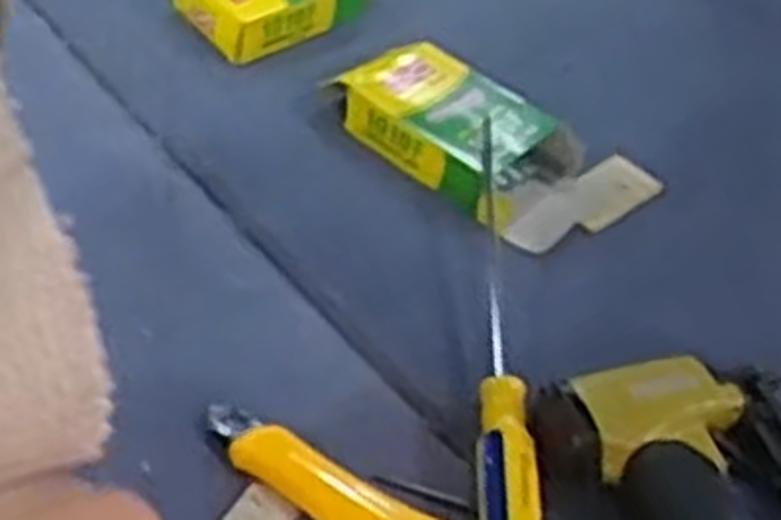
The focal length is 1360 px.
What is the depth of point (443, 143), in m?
0.820
